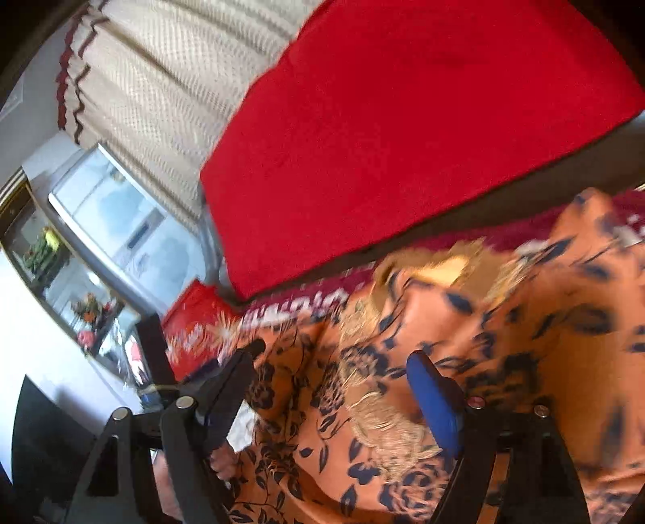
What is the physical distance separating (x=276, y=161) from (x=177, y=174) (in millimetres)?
919

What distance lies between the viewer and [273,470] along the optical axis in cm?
15.5

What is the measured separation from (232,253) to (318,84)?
0.524m

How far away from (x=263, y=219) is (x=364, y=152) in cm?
30.7

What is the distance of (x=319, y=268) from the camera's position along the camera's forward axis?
0.482m

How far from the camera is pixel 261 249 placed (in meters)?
0.599

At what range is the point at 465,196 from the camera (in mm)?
267

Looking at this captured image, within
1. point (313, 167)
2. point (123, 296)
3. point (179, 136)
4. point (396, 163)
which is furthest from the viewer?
point (123, 296)

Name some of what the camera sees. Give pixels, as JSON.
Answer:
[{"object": "red tub", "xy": [194, 319]}, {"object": "collar", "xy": [440, 266]}]

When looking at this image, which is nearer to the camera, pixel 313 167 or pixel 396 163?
pixel 396 163

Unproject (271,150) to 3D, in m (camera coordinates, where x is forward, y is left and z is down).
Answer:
(0.502, 0.129, -0.302)

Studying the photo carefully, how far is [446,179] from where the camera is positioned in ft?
0.920

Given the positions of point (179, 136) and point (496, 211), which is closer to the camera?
point (496, 211)

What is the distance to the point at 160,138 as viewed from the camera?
0.875m

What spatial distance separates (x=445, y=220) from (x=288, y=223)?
328 mm

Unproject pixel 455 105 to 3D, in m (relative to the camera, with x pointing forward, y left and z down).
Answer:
(0.233, -0.170, -0.235)

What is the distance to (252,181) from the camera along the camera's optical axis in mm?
570

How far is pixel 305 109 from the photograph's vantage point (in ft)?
1.332
